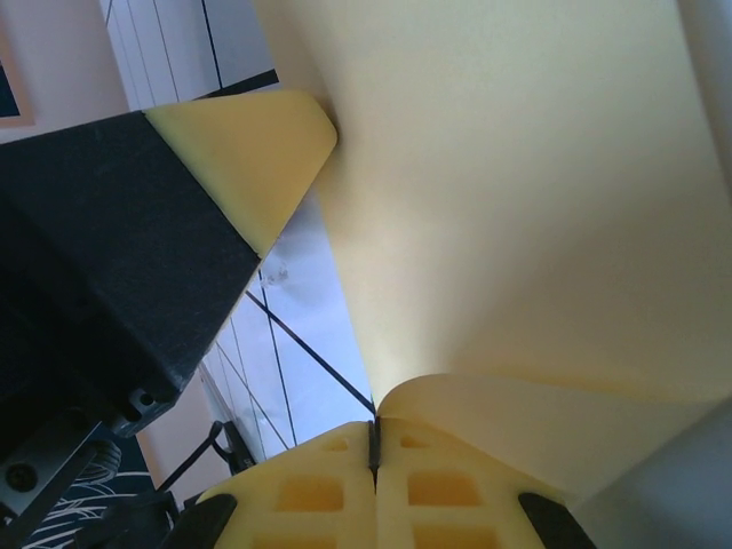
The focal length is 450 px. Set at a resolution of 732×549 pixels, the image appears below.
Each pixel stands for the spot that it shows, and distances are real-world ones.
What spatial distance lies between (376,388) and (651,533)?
0.08 metres

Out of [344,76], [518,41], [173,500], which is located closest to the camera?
[518,41]

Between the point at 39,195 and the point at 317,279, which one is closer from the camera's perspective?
the point at 39,195

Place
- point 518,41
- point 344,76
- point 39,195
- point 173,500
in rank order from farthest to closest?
point 173,500 > point 344,76 > point 39,195 > point 518,41

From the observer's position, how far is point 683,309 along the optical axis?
5.1cm

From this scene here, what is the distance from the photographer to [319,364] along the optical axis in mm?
176

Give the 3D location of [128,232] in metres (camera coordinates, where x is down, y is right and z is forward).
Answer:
(-0.009, -0.045, 0.086)

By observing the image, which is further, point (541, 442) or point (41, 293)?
point (41, 293)

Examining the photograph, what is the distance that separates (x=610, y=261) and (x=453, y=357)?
0.148 ft

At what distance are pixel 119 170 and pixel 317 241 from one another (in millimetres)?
67

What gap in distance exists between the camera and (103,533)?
1.145 feet

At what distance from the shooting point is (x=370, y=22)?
8.8cm

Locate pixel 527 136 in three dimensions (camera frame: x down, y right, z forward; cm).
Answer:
(-2.0, 2.3, 6.3)

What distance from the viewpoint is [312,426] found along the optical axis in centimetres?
21.2

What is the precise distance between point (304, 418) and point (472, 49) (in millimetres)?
189

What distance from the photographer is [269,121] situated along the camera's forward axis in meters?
0.10

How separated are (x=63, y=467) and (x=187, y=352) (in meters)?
0.04

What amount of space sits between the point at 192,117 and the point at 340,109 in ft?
0.12

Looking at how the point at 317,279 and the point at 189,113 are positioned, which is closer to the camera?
the point at 189,113

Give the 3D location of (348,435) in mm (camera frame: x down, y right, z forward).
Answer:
(29, -3, 83)

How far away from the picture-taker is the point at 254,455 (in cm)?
42.5

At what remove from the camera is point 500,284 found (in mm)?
77

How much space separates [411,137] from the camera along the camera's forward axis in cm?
8.9
